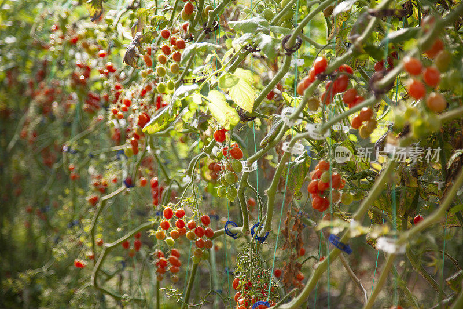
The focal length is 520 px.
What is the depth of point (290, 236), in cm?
111.5
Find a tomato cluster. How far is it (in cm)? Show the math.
Location: (427, 79)
Endpoints: (432, 111), (438, 39)
Size in pixels = sqrt((438 - 432)^2 + (111 - 39)^2) = 72 px
Physical size: about 7.9 cm
Depth = focal length * physical size / size in pixels = 520 * 7.9 / 72 = 57.1 cm
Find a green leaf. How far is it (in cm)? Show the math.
Location: (243, 90)
Endpoints: (241, 68), (246, 111)
Size in pixels = sqrt((246 - 241)^2 + (111 - 68)^2) = 43 px
Physical size: about 7.0 cm
Depth = focal length * physical size / size in pixels = 520 * 7.0 / 43 = 84.7 cm
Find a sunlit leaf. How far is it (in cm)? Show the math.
Location: (221, 110)
Endpoints: (209, 91), (233, 126)
Size in pixels = sqrt((233 - 209)^2 + (126 - 91)^2) = 42 px
Physical size: about 6.9 cm
Depth = focal length * physical size / size in pixels = 520 * 6.9 / 42 = 85.4 cm
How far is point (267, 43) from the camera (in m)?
0.778
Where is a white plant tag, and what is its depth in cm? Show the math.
Location: (389, 246)
Endpoints: (376, 240), (404, 251)
Size in pixels = sqrt((404 - 376)^2 + (251 - 240)^2) = 30 px
Physical size: about 3.5 cm
Depth = focal length * physical size / size in pixels = 520 * 3.5 / 30 = 60.7 cm
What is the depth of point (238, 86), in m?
0.856
